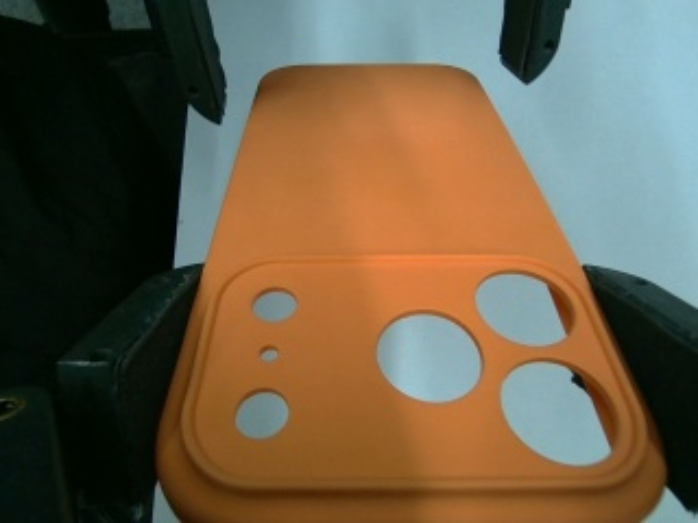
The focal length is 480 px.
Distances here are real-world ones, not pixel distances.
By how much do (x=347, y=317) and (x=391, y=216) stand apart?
25 millimetres

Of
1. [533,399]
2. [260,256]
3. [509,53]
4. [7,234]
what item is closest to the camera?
[260,256]

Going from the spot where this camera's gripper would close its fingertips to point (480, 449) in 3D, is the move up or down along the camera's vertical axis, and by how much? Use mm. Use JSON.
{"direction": "down", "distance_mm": 18}

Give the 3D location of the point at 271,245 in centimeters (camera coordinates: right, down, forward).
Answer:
(-1.4, -0.3, 8.6)

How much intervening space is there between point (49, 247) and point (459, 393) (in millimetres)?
209

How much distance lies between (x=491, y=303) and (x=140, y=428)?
0.176m

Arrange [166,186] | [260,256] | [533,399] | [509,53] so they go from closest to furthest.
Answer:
1. [260,256]
2. [509,53]
3. [533,399]
4. [166,186]

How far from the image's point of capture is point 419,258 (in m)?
0.084

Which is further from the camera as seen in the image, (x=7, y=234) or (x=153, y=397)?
(x=7, y=234)

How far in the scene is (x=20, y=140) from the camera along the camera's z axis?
0.827 feet

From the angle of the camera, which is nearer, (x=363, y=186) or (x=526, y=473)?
(x=526, y=473)

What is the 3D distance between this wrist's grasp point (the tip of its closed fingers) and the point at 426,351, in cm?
10.2

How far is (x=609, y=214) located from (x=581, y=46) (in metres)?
0.094

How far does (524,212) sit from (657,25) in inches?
9.48

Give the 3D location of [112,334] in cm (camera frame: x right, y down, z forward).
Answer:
(-3.1, 1.0, 6.3)

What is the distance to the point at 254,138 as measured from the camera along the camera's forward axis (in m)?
0.111

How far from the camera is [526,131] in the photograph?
0.771 feet

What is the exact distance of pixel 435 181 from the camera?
0.326ft

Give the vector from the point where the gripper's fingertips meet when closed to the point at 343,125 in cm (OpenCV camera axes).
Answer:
(-1.0, -4.0, 0.5)

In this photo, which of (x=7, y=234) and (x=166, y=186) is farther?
(x=166, y=186)

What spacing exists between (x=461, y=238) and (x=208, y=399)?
0.169 ft

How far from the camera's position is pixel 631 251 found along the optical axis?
0.222m

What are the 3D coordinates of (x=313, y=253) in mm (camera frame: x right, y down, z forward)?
(-6, -1, 84)

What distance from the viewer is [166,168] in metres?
0.318

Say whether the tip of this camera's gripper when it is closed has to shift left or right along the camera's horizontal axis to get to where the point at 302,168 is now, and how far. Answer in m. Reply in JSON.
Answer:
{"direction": "left", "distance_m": 0.019}

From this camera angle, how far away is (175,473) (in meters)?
0.061

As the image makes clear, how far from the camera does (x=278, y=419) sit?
0.641ft
